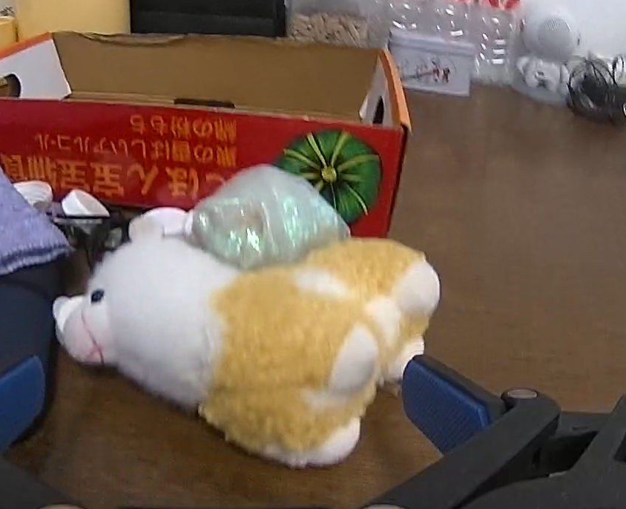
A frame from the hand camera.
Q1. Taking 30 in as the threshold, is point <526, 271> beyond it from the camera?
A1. no

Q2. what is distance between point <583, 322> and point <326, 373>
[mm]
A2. 184 mm

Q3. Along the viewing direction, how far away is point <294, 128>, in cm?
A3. 27.9 cm

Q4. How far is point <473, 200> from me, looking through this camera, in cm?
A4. 38.5 cm

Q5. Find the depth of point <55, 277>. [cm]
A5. 22.6 cm

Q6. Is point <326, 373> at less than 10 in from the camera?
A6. yes

